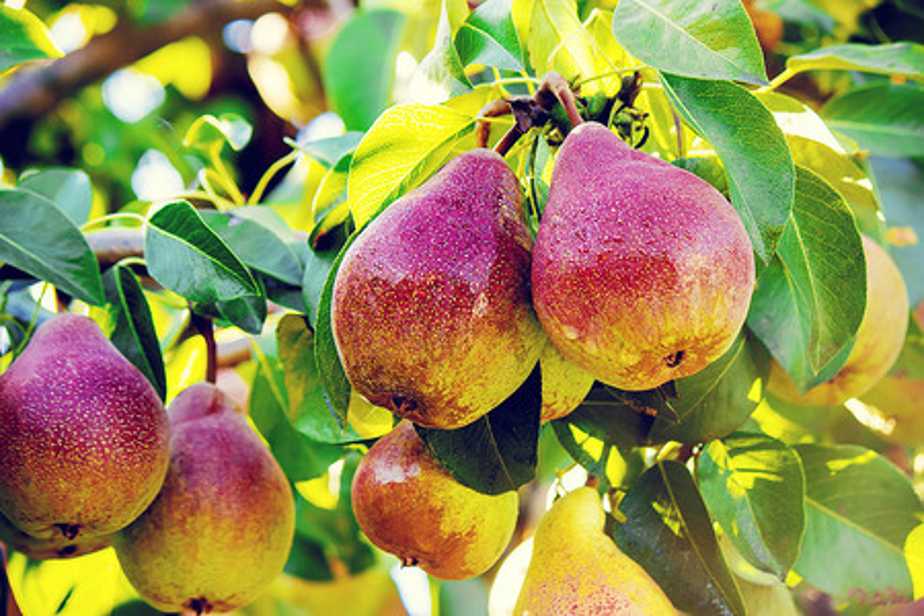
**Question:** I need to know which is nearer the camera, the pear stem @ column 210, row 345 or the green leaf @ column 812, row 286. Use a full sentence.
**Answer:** Depth-wise, of the pear stem @ column 210, row 345 and the green leaf @ column 812, row 286, the nearer is the green leaf.

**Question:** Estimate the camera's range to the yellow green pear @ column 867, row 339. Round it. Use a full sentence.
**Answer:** Along the camera's viewing axis, the yellow green pear @ column 867, row 339 is 54 cm out.

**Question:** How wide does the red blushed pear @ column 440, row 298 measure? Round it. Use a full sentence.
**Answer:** The red blushed pear @ column 440, row 298 has a width of 6 cm.

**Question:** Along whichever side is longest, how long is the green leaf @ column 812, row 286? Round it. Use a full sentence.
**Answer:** The overall length of the green leaf @ column 812, row 286 works out to 7 cm.

